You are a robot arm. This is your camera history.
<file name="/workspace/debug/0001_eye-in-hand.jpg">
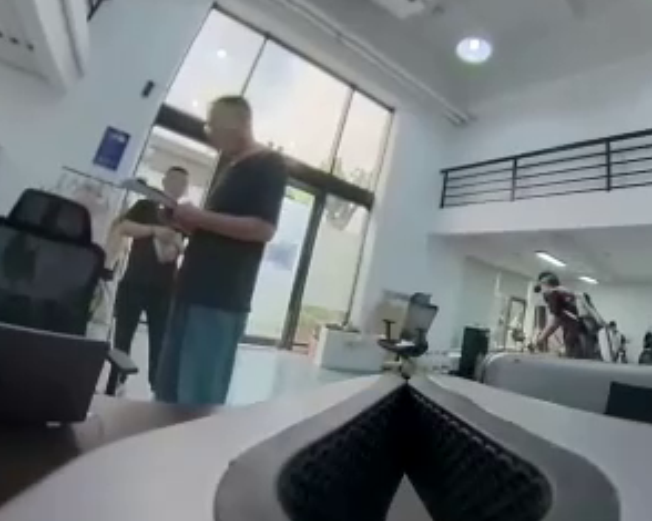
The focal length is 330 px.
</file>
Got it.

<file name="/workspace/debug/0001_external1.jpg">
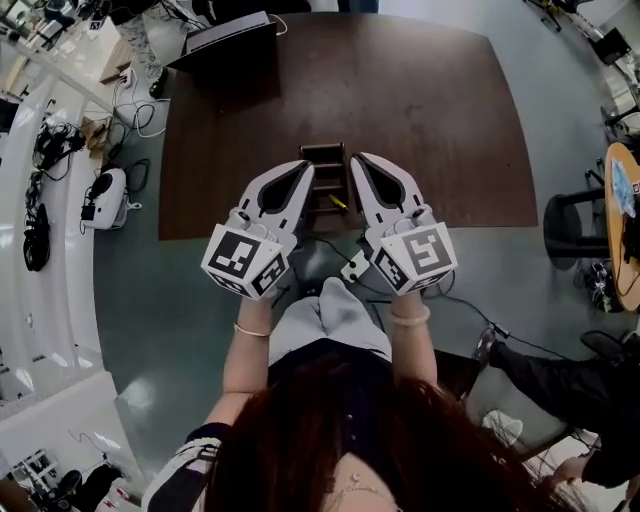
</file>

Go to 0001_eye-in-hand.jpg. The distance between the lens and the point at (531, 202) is 4.1 m.
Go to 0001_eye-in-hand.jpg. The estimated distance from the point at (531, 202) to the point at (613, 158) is 1.3 m.
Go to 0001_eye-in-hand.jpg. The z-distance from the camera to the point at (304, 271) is 4.9 m.
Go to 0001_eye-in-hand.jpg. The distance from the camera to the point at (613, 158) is 3.1 m.
